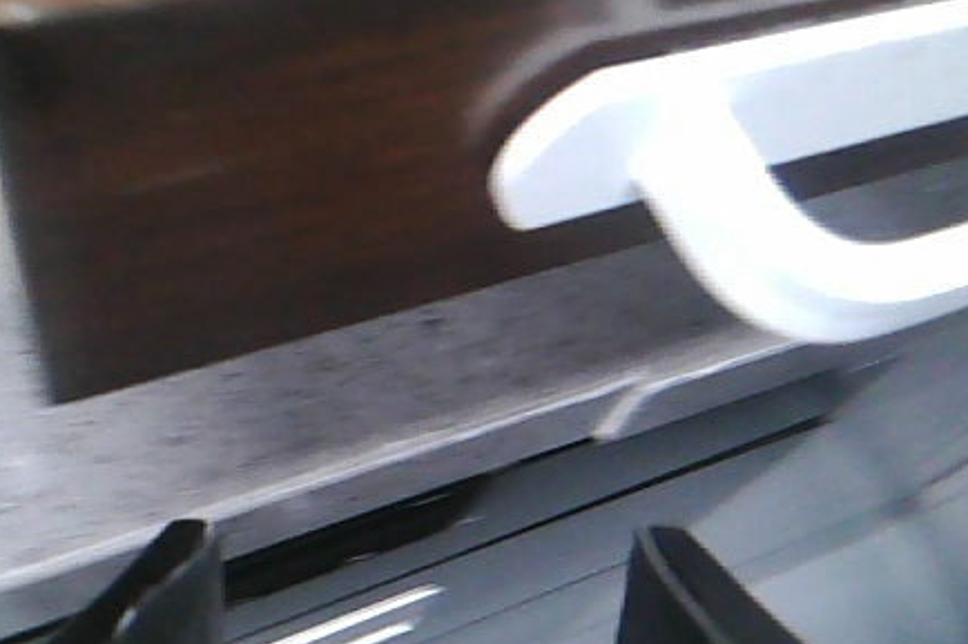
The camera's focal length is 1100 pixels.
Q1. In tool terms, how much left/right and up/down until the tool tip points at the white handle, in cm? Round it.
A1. 3 to the right, 4 up

